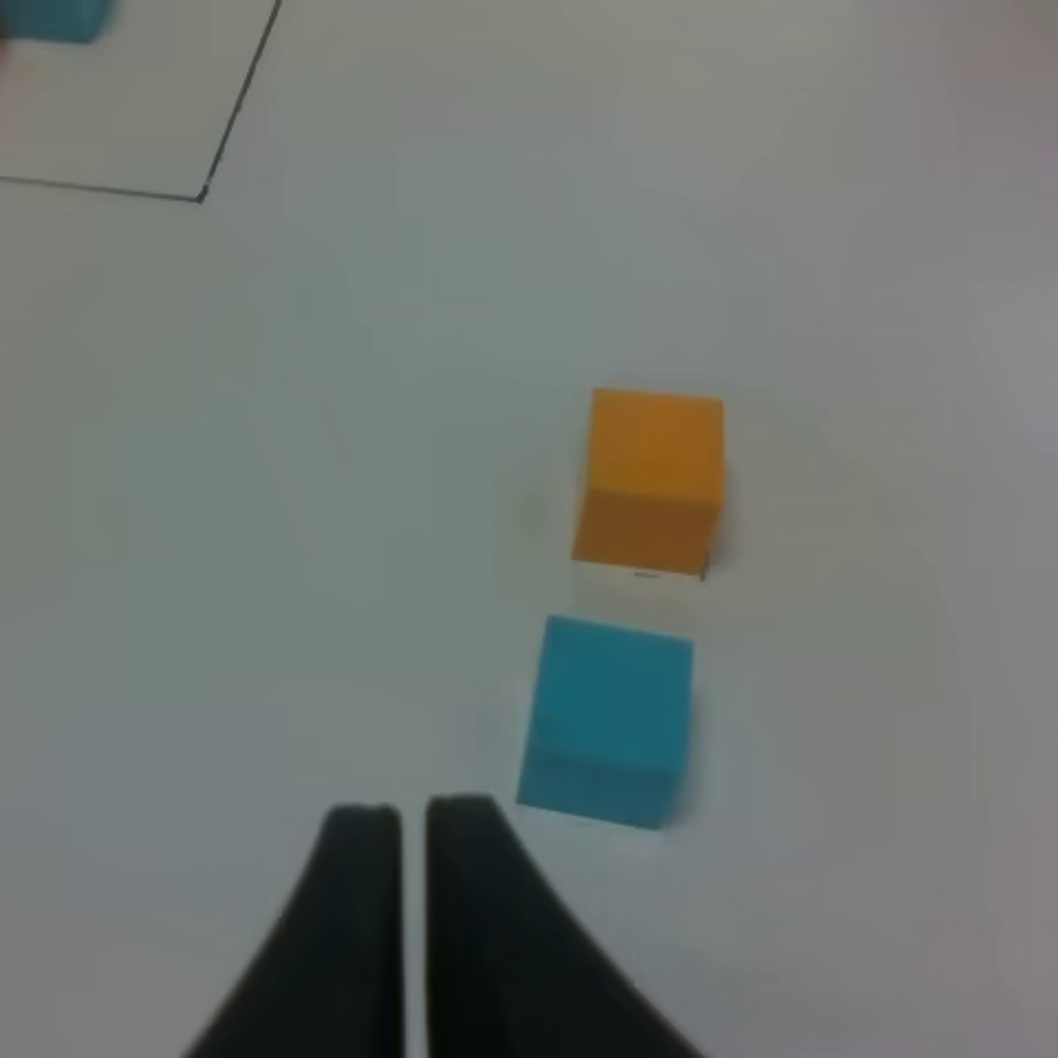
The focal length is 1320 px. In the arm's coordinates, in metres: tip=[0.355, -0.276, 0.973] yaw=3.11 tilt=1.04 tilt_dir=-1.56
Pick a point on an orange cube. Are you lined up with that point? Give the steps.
Orange cube: at (653, 497)
Spot straight below the gripper: below the picture
Gap right in the picture ≈ 0.073 m
Gap up in the picture ≈ 0.199 m
Picture right, in the arm's axes = (cos(yaw), sin(yaw)) = (cos(3.11), sin(3.11)) = (-1.000, 0.032)
Picture up, in the arm's axes = (-sin(yaw), cos(yaw)) = (-0.032, -1.000)
Move = gap right × picture right + gap up × picture up = 0.073 × (-1.000, 0.032) + 0.199 × (-0.032, -1.000) = (-0.079, -0.197) m
Goal = tip + move = (0.355, -0.276) + (-0.079, -0.197) = (0.276, -0.473) m
Length of the move = √((-0.079)² + (-0.197)²) = 0.212 m
Lined up (within 0.02 m)? 0.212 ≥ 0.02, so no
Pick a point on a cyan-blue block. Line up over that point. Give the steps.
Cyan-blue block: at (609, 728)
Spot straight below the gripper: below the picture
Gap right in the picture ≈ 0.051 m
Gap up in the picture ≈ 0.124 m
Picture right, in the arm's axes = (cos(yaw), sin(yaw)) = (cos(3.11), sin(3.11)) = (-1.000, 0.032)
Picture up, in the arm's axes = (-sin(yaw), cos(yaw)) = (-0.032, -1.000)
Move = gap right × picture right + gap up × picture up = 0.051 × (-1.000, 0.032) + 0.124 × (-0.032, -1.000) = (-0.055, -0.122) m
Goal = tip + move = (0.355, -0.276) + (-0.055, -0.122) = (0.300, -0.398) m
Length of the move = √((-0.055)² + (-0.122)²) = 0.134 m
Lined up before the move (within 0.02 m)? 0.134 ≥ 0.02, so no
